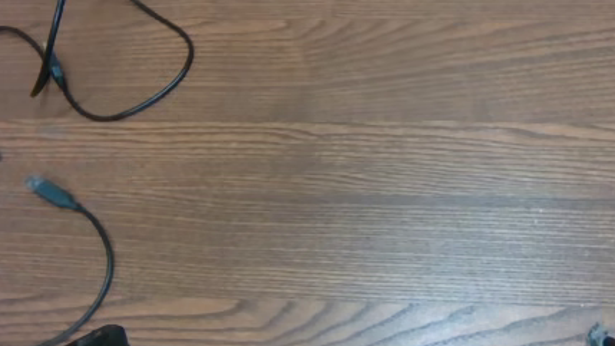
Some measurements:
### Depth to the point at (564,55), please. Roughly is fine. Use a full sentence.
The depth at the point at (564,55) is 425 millimeters.

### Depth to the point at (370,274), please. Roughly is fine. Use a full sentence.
The depth at the point at (370,274) is 363 millimeters.

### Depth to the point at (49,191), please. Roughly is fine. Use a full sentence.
The depth at the point at (49,191) is 429 millimeters.

